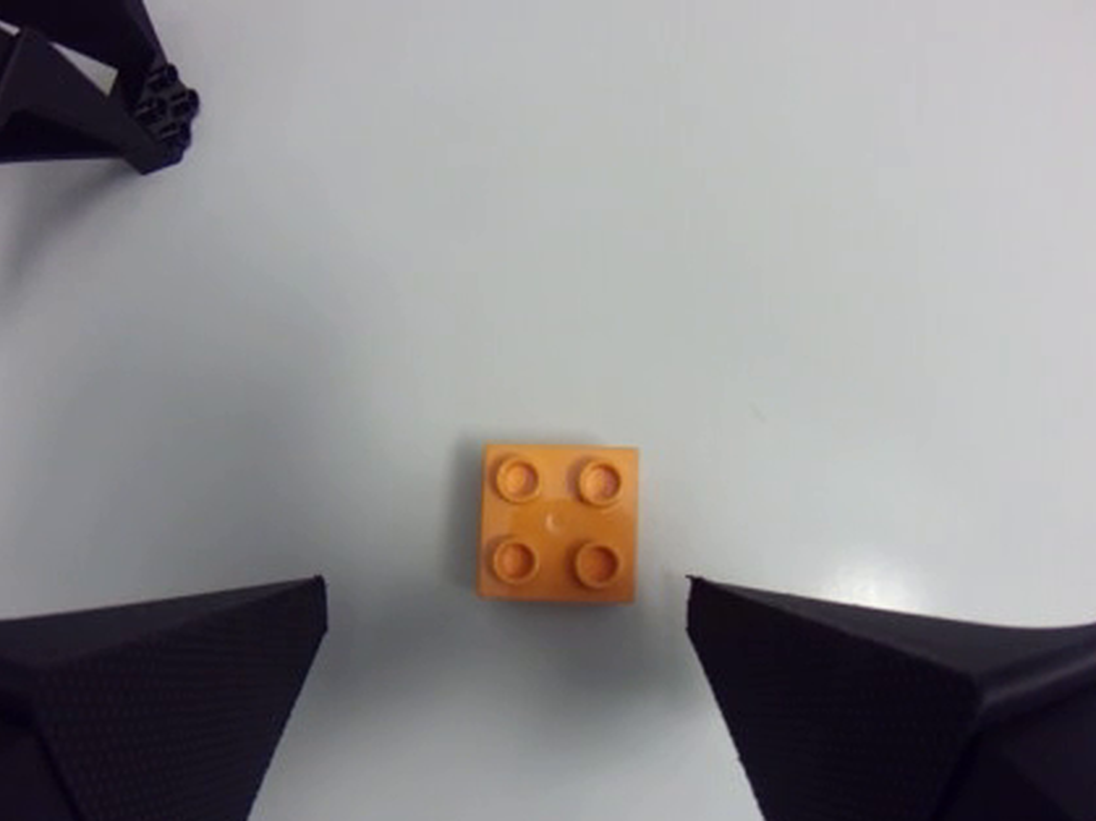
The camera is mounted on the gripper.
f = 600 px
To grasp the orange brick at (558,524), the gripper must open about 3.1 centimeters.
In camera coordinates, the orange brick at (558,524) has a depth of 11.7 centimeters.
